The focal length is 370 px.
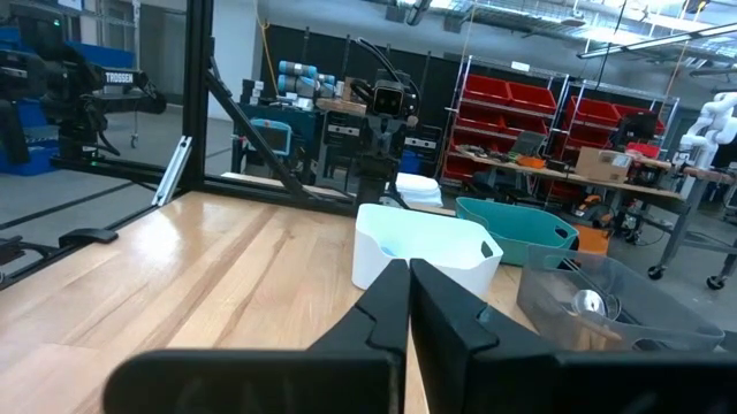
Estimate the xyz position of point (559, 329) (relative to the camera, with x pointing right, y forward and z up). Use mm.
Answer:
(224, 440, -146)

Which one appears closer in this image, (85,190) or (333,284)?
(333,284)

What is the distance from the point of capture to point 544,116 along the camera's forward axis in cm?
411.3

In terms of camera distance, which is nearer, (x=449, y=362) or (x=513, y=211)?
(x=449, y=362)

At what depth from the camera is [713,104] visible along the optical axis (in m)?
2.77

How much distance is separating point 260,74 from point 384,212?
460.1 centimetres

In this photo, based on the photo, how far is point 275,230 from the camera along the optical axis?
2.060 ft

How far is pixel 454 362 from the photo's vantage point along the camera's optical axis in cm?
6.6

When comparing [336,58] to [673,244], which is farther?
[336,58]

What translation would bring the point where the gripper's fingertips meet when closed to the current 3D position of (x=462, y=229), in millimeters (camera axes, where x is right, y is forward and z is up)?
(132, 470, -15)

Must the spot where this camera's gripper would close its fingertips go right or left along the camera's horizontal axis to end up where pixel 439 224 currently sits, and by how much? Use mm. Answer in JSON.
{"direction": "right", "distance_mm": 96}

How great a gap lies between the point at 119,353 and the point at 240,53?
508.9cm

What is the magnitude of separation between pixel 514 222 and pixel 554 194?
2979 millimetres

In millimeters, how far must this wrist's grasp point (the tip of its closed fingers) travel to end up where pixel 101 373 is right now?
313

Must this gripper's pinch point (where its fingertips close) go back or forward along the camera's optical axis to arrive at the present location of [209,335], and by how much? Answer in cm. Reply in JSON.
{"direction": "forward", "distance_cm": 24.9}

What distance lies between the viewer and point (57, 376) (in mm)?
284

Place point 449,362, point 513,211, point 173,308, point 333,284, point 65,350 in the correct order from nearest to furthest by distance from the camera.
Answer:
point 449,362, point 65,350, point 173,308, point 333,284, point 513,211

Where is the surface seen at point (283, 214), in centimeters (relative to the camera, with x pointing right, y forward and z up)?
(-16.6, 70.5, -1.3)

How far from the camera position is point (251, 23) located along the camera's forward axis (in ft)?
15.26

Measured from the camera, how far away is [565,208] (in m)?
3.17

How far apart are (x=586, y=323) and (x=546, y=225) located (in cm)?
38.4

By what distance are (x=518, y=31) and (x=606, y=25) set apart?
1.00m

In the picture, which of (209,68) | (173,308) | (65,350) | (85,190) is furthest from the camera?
(85,190)

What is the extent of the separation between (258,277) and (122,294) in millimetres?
147

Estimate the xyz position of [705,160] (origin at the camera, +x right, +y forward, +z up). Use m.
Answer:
(2.573, 2.825, 0.364)

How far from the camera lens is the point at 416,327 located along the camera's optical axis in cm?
9.1

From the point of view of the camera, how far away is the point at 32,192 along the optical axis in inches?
102.27
